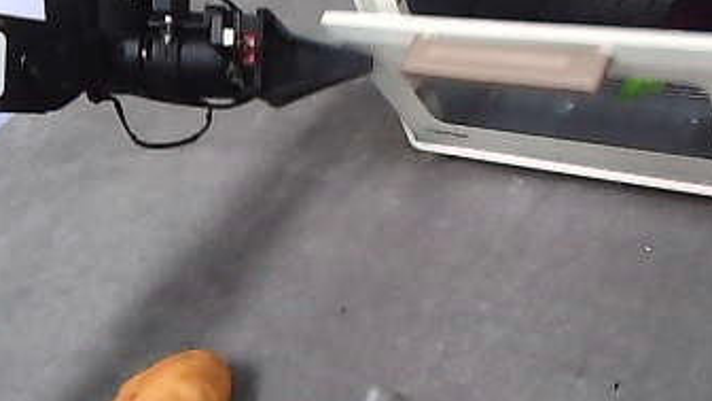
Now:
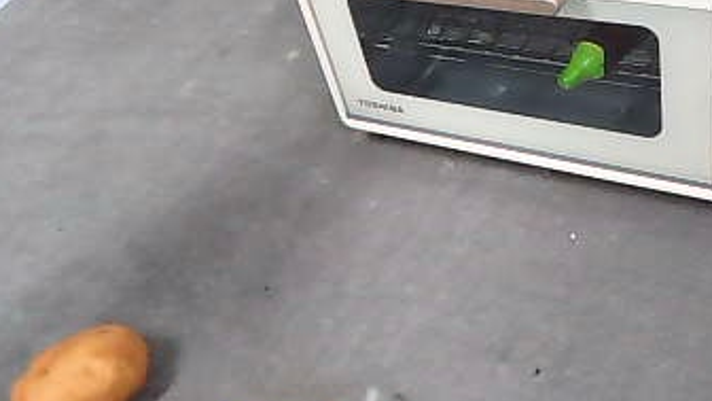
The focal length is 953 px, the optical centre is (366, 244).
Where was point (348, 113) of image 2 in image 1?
[416, 136]
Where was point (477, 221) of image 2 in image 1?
[550, 237]
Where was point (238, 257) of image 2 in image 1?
[314, 281]
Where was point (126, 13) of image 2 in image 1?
hidden
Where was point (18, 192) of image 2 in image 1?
[102, 224]
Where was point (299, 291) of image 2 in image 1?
[375, 312]
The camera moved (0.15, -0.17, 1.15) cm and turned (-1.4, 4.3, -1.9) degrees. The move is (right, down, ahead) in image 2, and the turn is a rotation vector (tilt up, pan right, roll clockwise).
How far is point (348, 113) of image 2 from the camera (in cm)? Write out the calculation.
In image 1: (416, 136)
Lens distortion: small
Without the rotation = (416, 136) rotated by (1.4, -4.3, 1.9) degrees = (348, 113)
Shift in x = 348 − 348 = 0 px, too small to triangulate
Depth ≈ 75.4 cm
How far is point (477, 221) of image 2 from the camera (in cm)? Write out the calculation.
In image 1: (550, 237)
Lens distortion: small
Without the rotation = (550, 237) rotated by (1.4, -4.3, 1.9) degrees = (477, 219)
Shift in y = 219 − 221 = -2 px, too small to triangulate
Depth ≈ 70.1 cm
